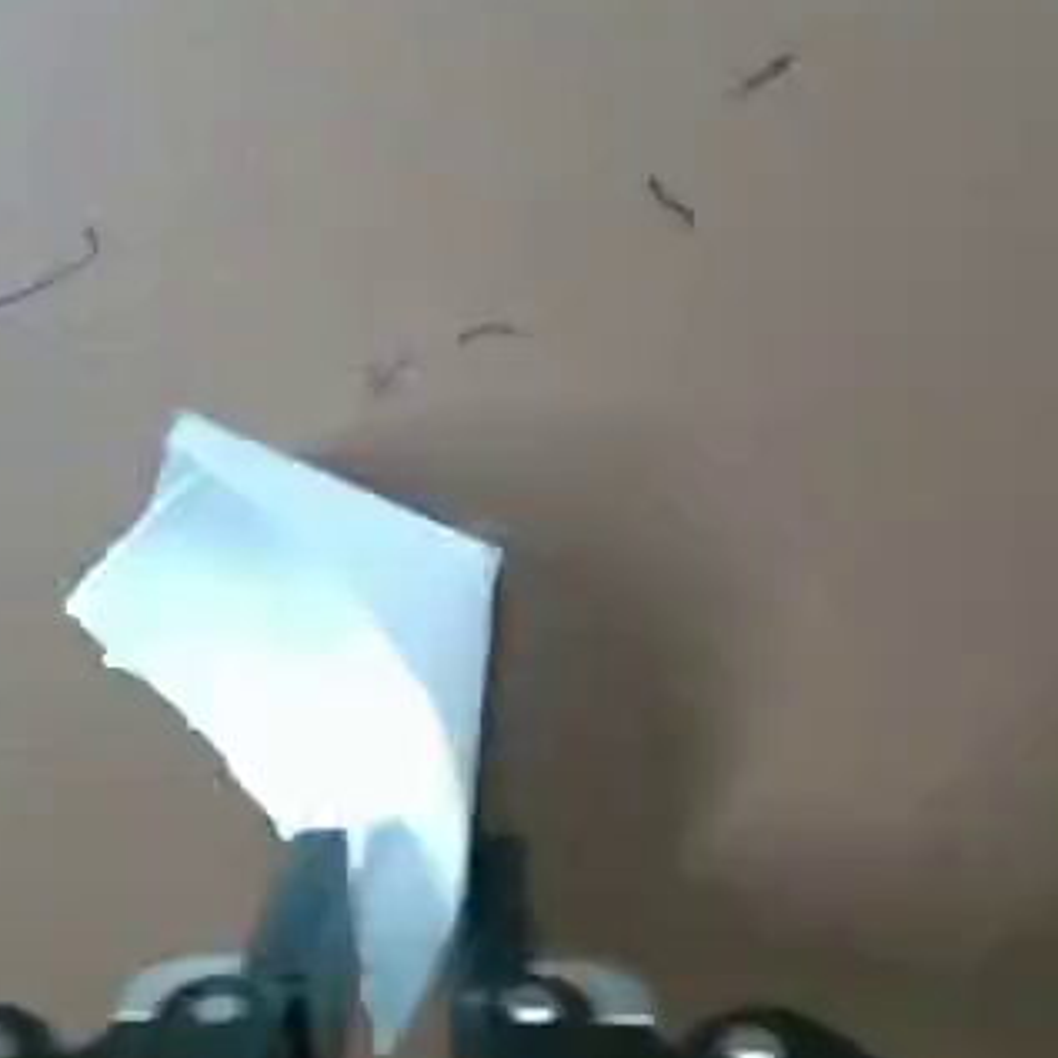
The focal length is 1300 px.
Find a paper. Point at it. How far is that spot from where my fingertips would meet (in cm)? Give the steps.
Where the fingertips would meet: pixel (414, 899), depth ≈ 15.6 cm
Paper: pixel (305, 615), depth ≈ 15.9 cm
Forward = object depth - fingertip depth = 15.9 - 15.6 = 0.3 cm
Right of the fingertips ≈ -1.4 cm
Down from the fingertips ≈ -3.4 cm
Straight-line distance = √(forward² + right² + down²) = √(0.3² + (-1.4)² + (-3.4)²) = 3.7 cm
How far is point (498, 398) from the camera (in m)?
0.165
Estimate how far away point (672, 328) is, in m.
0.163
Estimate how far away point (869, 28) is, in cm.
15.7
